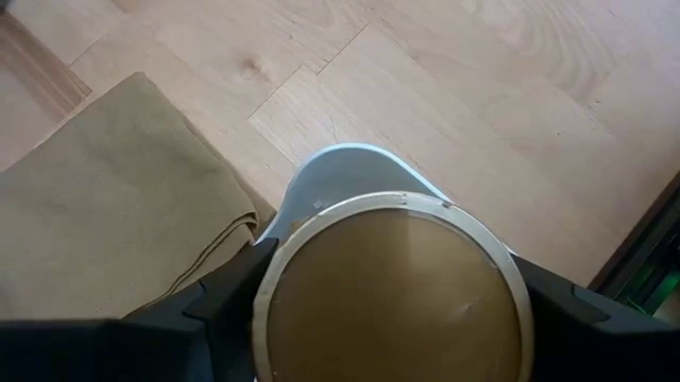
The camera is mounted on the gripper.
Report the depth difference of the white dish at (340, 174) with respect to the spot at pixel (415, 337). Report lengths in centimetres.
=> Close to 4.4 centimeters.
Report the depth difference of the spot at pixel (652, 240) with respect to the spot at pixel (265, 315). Report lengths in centimetres.
=> Close to 10.7 centimeters.
Range to the spot at pixel (653, 42) (centimetres)?
=> Its depth is about 21.2 centimeters.
